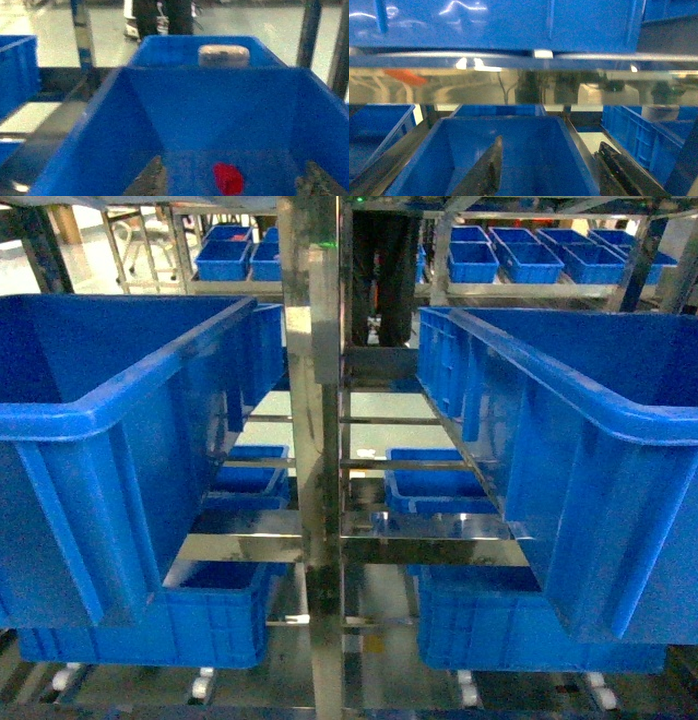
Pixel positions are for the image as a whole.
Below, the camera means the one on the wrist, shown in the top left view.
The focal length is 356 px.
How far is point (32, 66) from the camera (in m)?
0.990
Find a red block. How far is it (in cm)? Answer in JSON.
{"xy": [228, 179], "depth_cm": 57.4}
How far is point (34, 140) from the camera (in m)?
0.648
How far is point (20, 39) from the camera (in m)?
0.994
